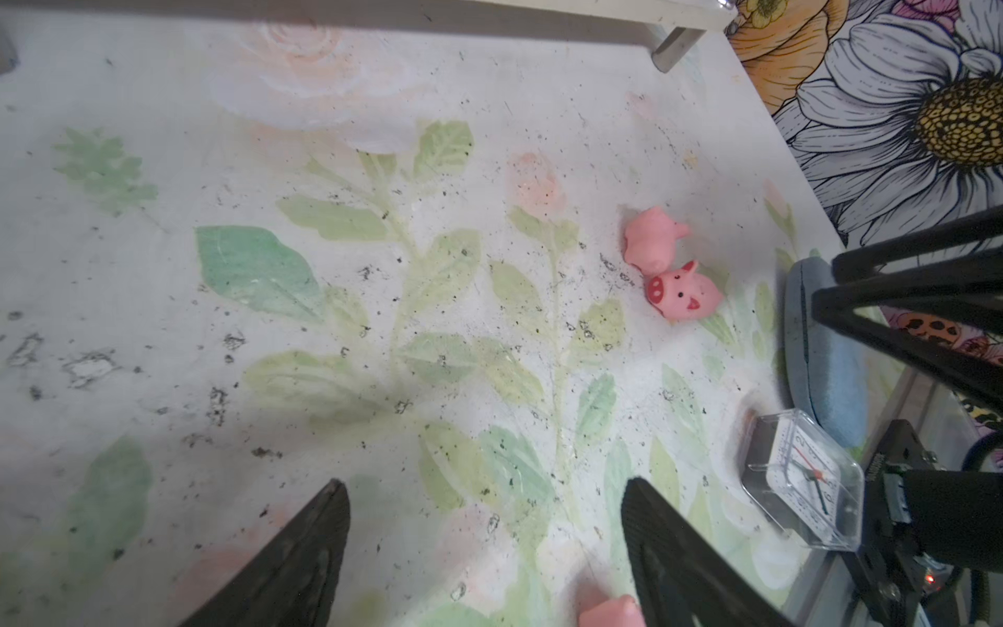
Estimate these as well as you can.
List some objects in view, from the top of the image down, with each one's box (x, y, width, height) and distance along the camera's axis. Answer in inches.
1. pink pig toy: [624, 206, 67, 71]; 9.1 in
2. pink pig toy: [646, 260, 78, 60]; 8.9 in

